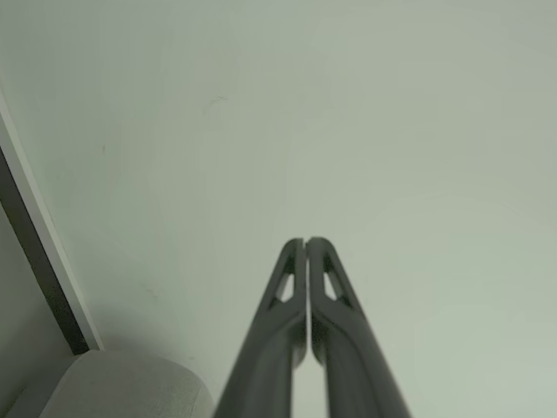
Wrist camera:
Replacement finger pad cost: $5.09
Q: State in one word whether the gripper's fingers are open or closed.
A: Closed
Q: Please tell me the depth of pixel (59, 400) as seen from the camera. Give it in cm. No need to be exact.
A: 60 cm
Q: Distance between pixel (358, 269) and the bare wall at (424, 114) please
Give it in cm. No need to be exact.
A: 29 cm
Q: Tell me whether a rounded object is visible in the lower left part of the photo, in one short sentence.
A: Yes, a rounded object is visible there.
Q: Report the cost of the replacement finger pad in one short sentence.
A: The replacement finger pad costs $5.09.
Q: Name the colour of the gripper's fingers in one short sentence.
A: The gripper's fingers are dark grey.
